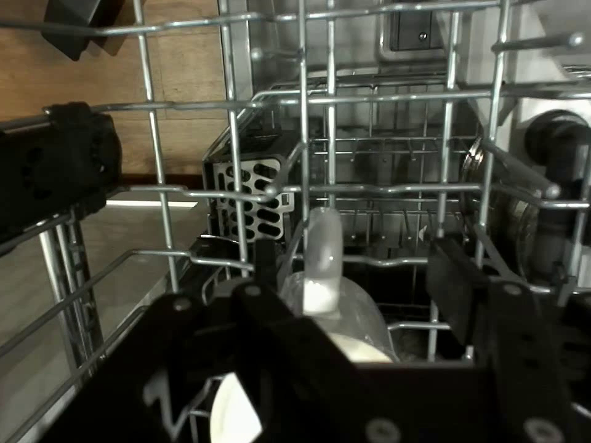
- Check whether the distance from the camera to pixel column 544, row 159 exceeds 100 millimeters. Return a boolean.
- True
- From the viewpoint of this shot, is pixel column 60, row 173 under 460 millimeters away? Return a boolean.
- True
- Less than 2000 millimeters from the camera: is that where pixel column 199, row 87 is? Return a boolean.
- True
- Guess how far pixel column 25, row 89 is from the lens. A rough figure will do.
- 911 millimeters
